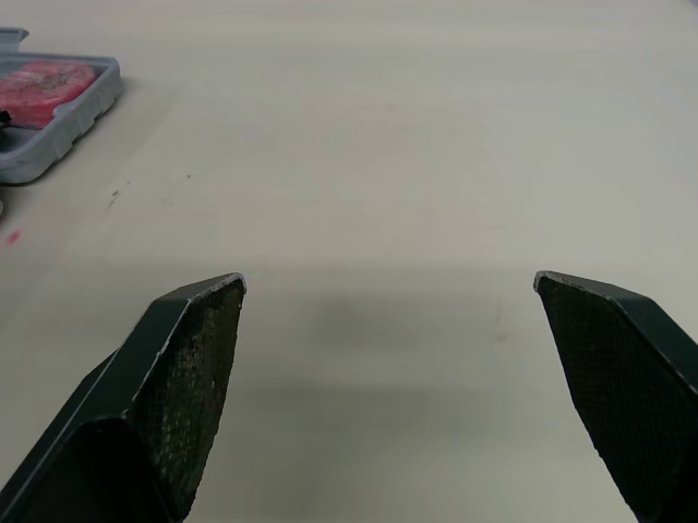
Input: Find the distance between the spot at pixel 653,483 and the camera. Tell me briefly.
Output: The depth is 6.3 cm.
Input: For the spot at pixel 91,235 and the spot at pixel 609,438, how much farther from the camera is the first? Tell me briefly.
Output: Around 12.9 cm, I think.
Input: Which lies at a shorter distance from the camera: the spot at pixel 86,131 or the spot at pixel 611,465? Tell me briefly.
Output: The spot at pixel 611,465 is closer to the camera.
Input: Range to the spot at pixel 644,440? Tell me briefly.
Output: Estimated at 6.5 cm.
Input: Quick check: how far is the spot at pixel 644,440 from the spot at pixel 91,235? Tell me briefly.
Output: They're about 22.0 cm apart.
Input: What's the range from the camera to the spot at pixel 680,453? Tell me briefly.
Output: Roughly 6.0 cm.
